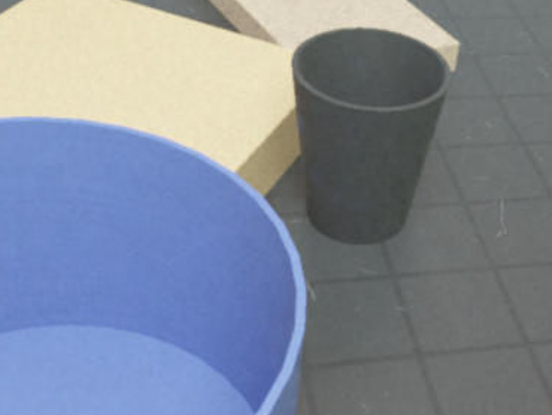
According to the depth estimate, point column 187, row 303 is 17 in from the camera.
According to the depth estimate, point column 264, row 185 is 21 in from the camera.
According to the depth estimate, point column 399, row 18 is 26 in from the camera.
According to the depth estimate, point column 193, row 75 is 22 in from the camera.
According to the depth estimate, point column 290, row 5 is 26 in from the camera.
